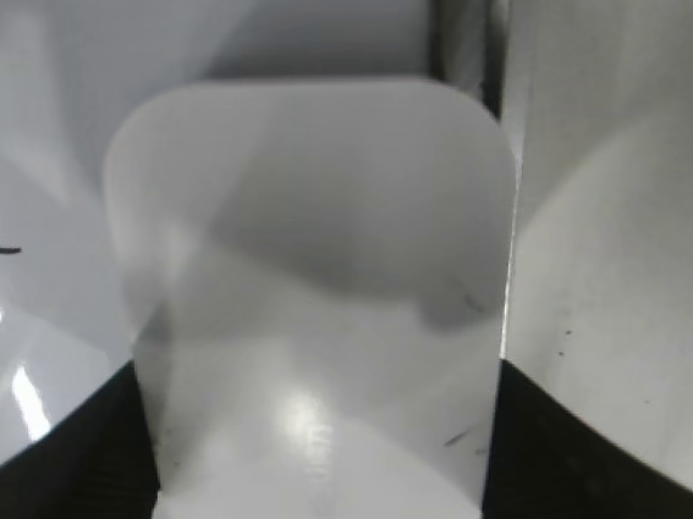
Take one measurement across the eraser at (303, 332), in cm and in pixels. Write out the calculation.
Real size ~ 5.7 cm
Edge pixels: (143, 332), (500, 332)
Apparent size = 500 - 143 = 357 px
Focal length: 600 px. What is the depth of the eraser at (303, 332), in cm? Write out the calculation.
Distance from the camera = focal length * real size / apparent size = 600 * 5.7 / 357 = 9.6 cm
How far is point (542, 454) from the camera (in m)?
0.088
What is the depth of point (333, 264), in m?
0.092
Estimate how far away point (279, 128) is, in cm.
8.6
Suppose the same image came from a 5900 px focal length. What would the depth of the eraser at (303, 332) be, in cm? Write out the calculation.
Distance from the camera = focal length * real size / apparent size = 5900 * 5.7 / 357 = 94.2 cm
